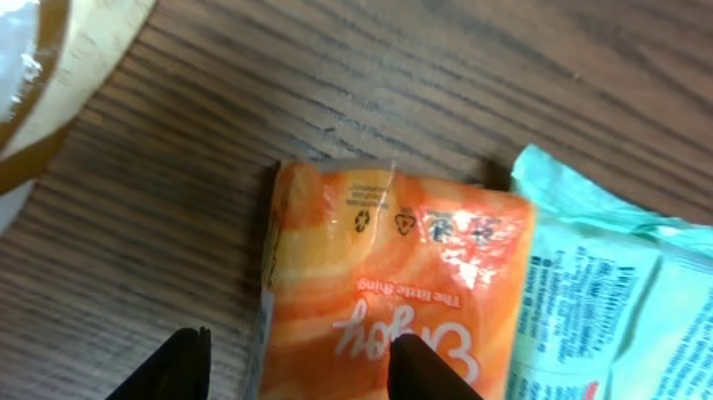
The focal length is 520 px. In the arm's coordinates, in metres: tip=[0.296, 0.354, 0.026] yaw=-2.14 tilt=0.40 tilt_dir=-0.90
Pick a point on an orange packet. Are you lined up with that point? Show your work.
Orange packet: at (397, 250)
Going straight down, the gripper lands at: (297, 347)
Error right in the picture ≈ 0.019 m
Error up in the picture ≈ 0.018 m
Picture right, in the arm's axes = (cos(yaw), sin(yaw)) = (cos(-2.14), sin(-2.14)) = (-0.539, -0.842)
Picture up, in the arm's axes = (-sin(yaw), cos(yaw)) = (0.842, -0.539)
Move = error right × picture right + error up × picture up = 0.019 × (-0.539, -0.842) + 0.018 × (0.842, -0.539) = (0.005, -0.026) m
New position = tip + move = (0.296, 0.354) + (0.005, -0.026) = (0.301, 0.328) m
Length of the move = √(0.005² + (-0.026)²) = 0.026 m
Lined up (within 0.02 m)? 0.026 ≥ 0.02, so no
